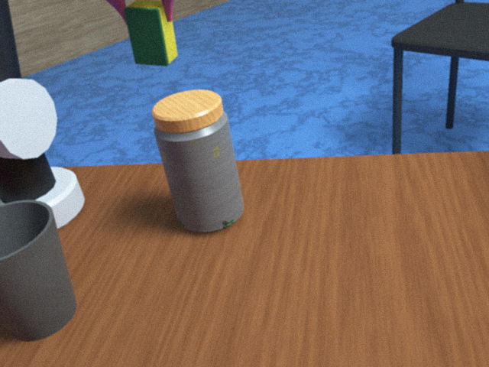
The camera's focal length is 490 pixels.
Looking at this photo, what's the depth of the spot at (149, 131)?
223.6cm
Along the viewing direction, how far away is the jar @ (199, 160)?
42.8cm
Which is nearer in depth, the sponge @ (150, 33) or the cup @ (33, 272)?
The cup
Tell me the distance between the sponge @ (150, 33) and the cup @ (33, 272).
46.1cm
